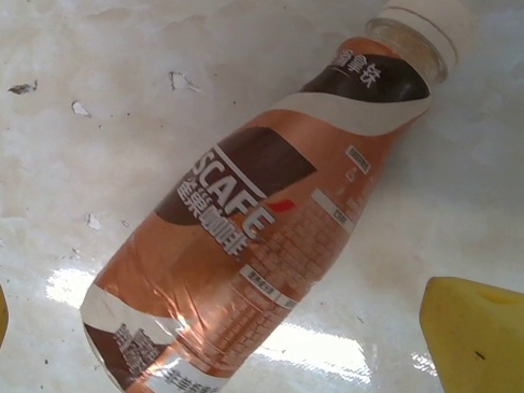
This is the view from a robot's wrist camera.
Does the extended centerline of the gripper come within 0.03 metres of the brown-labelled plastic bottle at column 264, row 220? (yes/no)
yes
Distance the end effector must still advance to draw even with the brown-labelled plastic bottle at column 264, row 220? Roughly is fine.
2 centimetres
